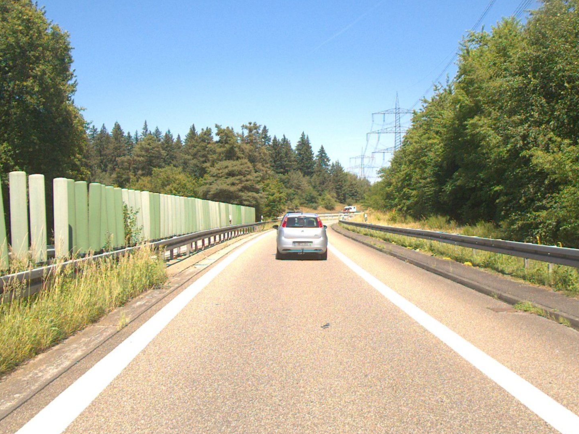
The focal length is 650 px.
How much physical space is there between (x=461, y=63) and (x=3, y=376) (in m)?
37.2

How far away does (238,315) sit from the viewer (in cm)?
950

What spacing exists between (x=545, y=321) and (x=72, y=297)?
21.5 feet

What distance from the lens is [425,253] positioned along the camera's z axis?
21.7 metres

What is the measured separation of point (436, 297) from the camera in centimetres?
1189

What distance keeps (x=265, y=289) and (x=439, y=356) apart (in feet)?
20.0

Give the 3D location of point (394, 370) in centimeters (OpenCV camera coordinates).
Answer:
(101, 141, 631)

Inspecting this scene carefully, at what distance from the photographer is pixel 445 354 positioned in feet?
23.4

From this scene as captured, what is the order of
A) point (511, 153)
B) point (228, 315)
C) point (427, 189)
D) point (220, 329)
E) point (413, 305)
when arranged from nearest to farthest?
point (220, 329), point (228, 315), point (413, 305), point (511, 153), point (427, 189)

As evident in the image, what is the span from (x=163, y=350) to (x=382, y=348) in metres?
2.46

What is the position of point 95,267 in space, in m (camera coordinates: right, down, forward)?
(-2.98, 0.74, 10.03)

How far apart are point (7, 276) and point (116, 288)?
222cm

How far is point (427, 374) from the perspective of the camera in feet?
20.3

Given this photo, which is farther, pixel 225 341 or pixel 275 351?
pixel 225 341

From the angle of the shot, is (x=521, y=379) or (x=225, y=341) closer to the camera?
(x=521, y=379)

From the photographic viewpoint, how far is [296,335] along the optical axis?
26.4ft

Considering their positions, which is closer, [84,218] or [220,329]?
[220,329]

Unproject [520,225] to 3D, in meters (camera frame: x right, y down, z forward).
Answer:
(8.59, 0.32, 24.13)

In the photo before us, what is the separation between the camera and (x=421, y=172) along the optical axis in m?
55.4

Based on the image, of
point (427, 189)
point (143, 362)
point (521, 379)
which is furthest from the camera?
point (427, 189)

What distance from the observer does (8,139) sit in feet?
114

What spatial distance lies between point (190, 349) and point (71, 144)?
32.6 m

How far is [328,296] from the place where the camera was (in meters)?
11.8
